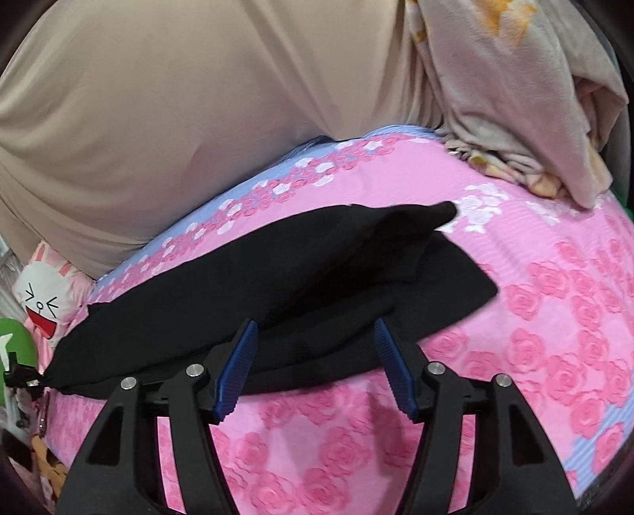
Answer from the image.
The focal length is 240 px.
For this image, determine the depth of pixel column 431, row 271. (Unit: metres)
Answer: The camera is 0.178 metres from pixel column 431, row 271.
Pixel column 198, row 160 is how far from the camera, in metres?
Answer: Pixel column 198, row 160 sits about 0.480 metres away.
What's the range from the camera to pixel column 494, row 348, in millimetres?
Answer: Looks like 122 millimetres.
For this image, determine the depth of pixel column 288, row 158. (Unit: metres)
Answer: The camera is 0.560 metres from pixel column 288, row 158.
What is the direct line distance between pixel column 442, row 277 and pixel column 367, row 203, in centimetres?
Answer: About 17.5 centimetres, straight-line.
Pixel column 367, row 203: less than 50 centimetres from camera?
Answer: Yes.
